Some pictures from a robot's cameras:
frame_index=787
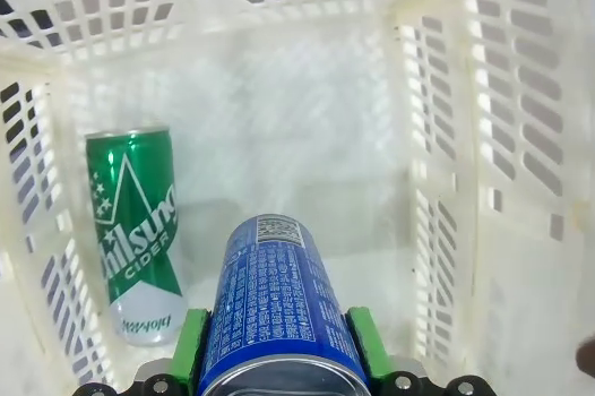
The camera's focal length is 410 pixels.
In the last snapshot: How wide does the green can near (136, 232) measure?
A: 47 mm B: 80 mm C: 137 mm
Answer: A
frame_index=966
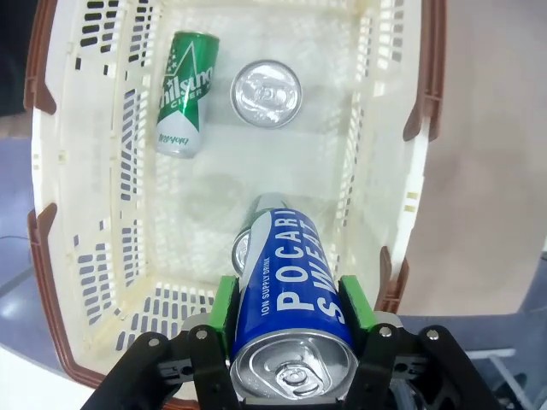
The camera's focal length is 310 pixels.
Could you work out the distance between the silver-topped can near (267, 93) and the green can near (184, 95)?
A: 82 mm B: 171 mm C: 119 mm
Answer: C
